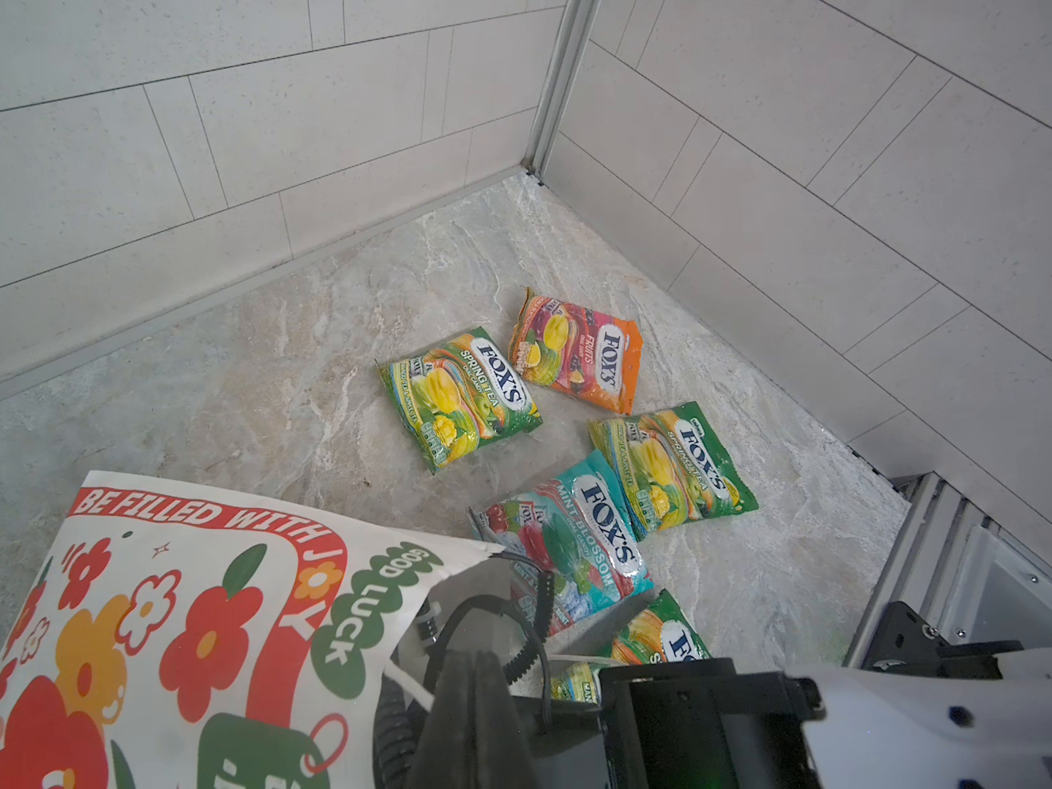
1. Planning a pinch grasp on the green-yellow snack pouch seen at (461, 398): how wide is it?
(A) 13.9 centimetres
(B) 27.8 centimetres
(A)
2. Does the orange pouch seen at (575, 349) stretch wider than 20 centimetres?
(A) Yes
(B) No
(B)
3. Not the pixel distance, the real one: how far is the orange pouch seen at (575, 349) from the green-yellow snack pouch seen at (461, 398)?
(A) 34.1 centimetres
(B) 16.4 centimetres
(B)
